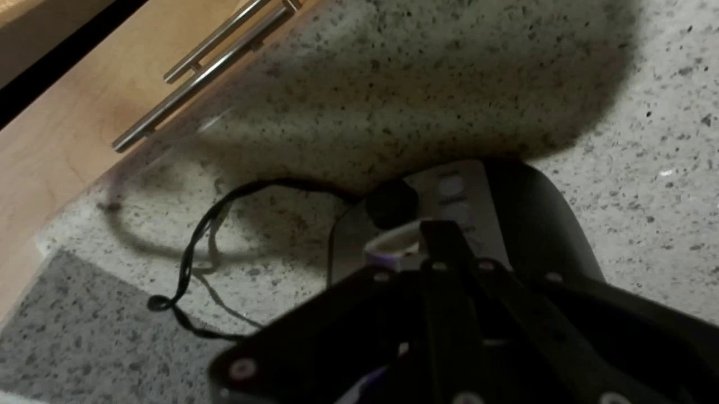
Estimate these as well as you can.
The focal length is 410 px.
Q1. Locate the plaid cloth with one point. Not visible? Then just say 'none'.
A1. none

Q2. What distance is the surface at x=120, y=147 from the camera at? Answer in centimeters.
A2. 34.9

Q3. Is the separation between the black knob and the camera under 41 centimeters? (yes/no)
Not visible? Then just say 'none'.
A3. Yes.

